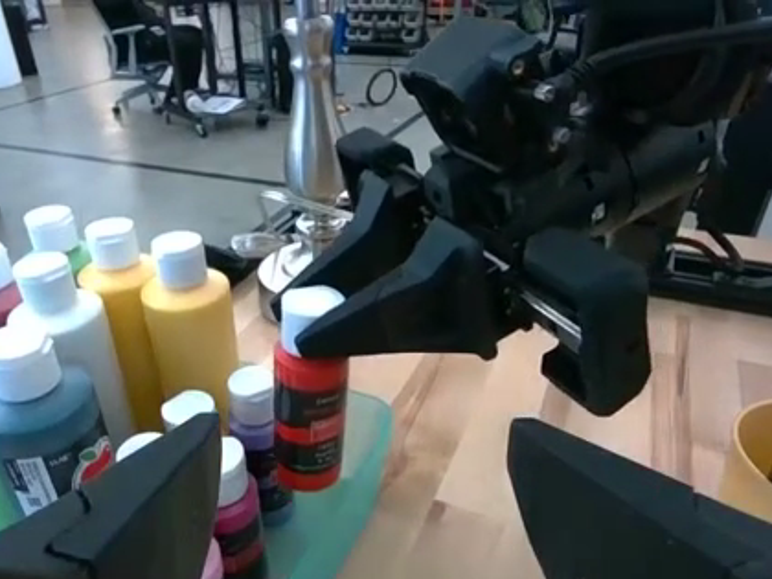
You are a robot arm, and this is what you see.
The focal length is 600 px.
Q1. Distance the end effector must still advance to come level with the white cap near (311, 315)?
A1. That'd be 0.132 m.

